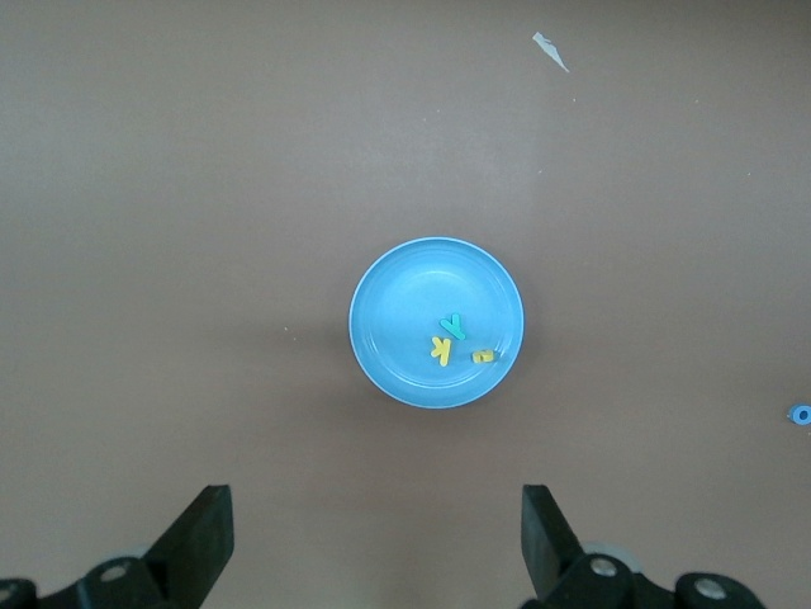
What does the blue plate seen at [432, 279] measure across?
I'd estimate 19.7 cm.

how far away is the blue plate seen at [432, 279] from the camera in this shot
Maybe 56.9 cm.

